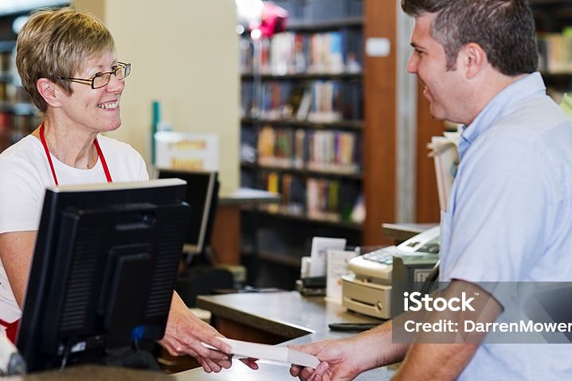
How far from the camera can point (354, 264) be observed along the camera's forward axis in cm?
328

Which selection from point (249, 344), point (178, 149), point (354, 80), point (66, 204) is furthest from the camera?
point (354, 80)

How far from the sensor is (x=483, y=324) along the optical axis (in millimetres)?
1711

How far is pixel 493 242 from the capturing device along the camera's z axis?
1.67 meters

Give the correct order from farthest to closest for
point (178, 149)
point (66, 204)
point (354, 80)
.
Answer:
point (354, 80) > point (178, 149) > point (66, 204)

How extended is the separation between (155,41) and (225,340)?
13.5 feet

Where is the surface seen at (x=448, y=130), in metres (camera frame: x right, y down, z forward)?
(1.30, -0.48, 8.46)

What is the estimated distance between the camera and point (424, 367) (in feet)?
5.75

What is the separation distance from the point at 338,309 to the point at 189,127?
10.6ft

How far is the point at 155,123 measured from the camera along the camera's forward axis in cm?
608

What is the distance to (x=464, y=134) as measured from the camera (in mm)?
1861

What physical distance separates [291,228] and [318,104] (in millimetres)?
1173

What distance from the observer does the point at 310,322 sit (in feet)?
10.2

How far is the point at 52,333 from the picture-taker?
171cm

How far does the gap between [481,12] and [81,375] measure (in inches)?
34.8

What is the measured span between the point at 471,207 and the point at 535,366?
296 mm

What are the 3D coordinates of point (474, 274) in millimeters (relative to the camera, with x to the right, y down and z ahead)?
(300, 134, 1679)

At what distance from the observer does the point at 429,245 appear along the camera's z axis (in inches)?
132

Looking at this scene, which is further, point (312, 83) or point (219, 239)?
point (312, 83)

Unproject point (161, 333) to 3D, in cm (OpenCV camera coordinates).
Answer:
(-22, 26, 191)

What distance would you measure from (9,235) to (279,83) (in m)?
7.59

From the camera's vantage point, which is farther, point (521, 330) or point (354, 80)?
point (354, 80)

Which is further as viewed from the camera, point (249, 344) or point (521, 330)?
point (249, 344)
